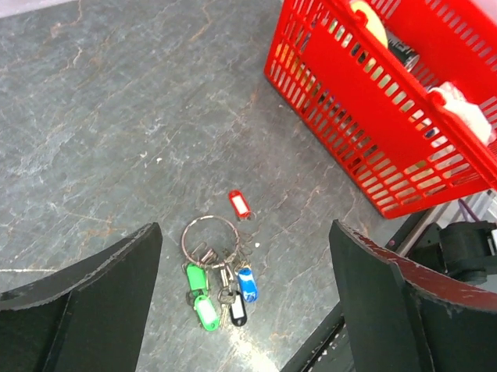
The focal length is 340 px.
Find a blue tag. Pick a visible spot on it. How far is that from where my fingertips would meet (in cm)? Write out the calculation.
Where the fingertips would meet: pixel (245, 230), depth ≈ 14.9 cm
Blue tag: pixel (245, 276), depth ≈ 48.7 cm
Ahead = object depth − fingertip depth = 48.7 − 14.9 = 33.8 cm
Right of the fingertips ≈ -0.4 cm
Down from the fingertips ≈ 10.9 cm
Total distance = √(ahead² + right² + down²) = √(33.8² + (-0.4)² + 10.9²) = 35.5 cm
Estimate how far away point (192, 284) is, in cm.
46.3
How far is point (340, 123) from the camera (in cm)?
57.6
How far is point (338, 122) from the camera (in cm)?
57.9
